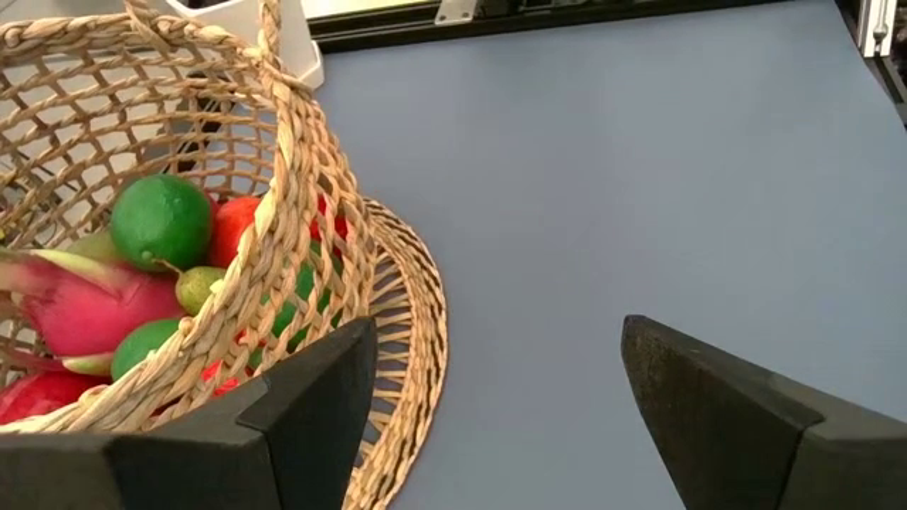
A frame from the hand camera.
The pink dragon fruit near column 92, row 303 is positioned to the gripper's left.
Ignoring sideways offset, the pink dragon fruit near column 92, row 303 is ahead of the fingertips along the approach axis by 0.17 metres.
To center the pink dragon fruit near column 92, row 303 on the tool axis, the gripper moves 0.25 metres to the left and 0.07 metres down.
